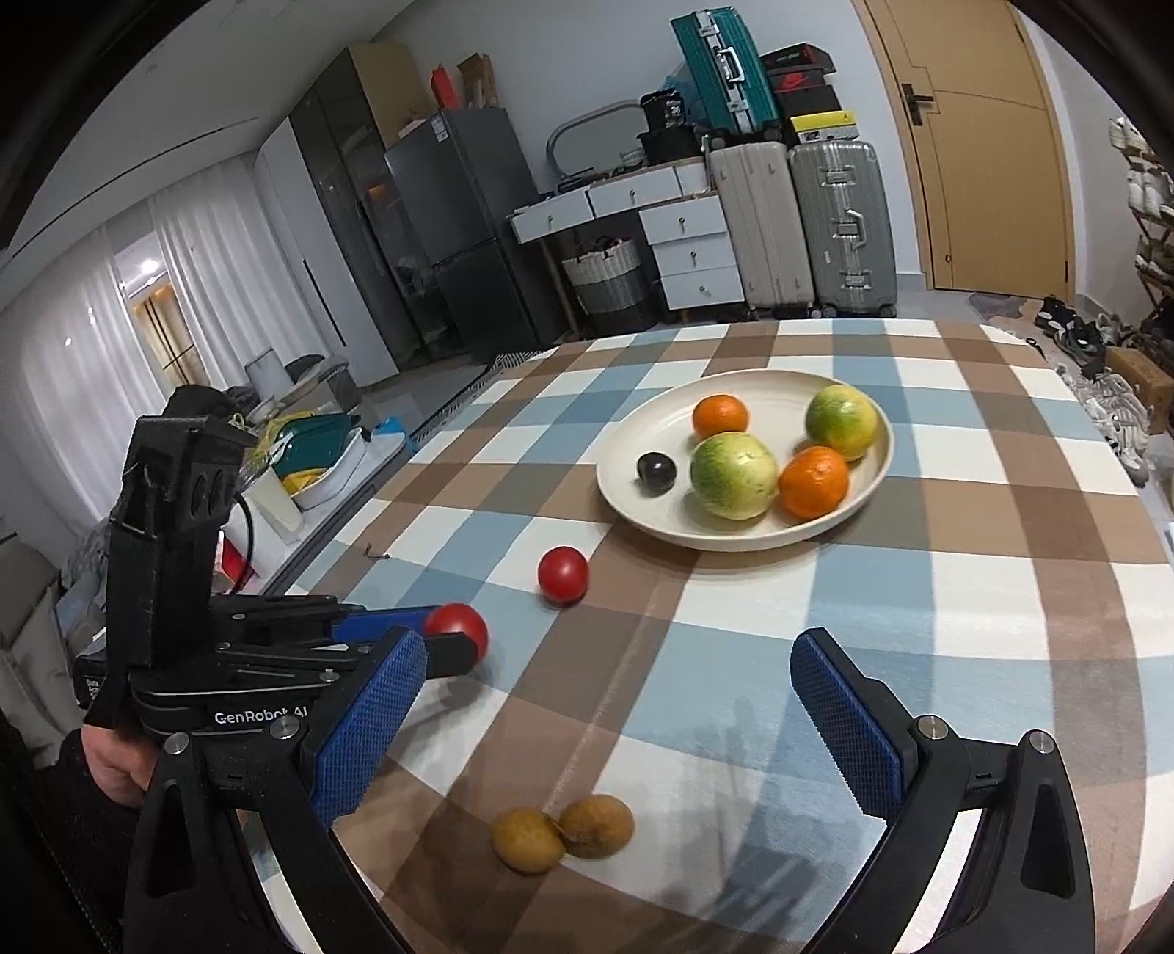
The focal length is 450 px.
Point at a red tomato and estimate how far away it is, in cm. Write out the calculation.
Position in the image: (564, 574)
Opposite edges: (563, 546), (563, 603)
Size in pixels = 603 − 546 = 57 px
True size ≈ 3.1 cm
Depth = focal length × true size / size in pixels = 450 × 3.1 / 57 = 24.5 cm
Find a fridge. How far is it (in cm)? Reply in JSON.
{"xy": [462, 177], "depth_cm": 164.5}
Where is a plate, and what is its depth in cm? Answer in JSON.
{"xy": [776, 395], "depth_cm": 33.4}
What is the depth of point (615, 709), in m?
0.19
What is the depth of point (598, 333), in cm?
206.9
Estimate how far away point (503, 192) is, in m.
1.82
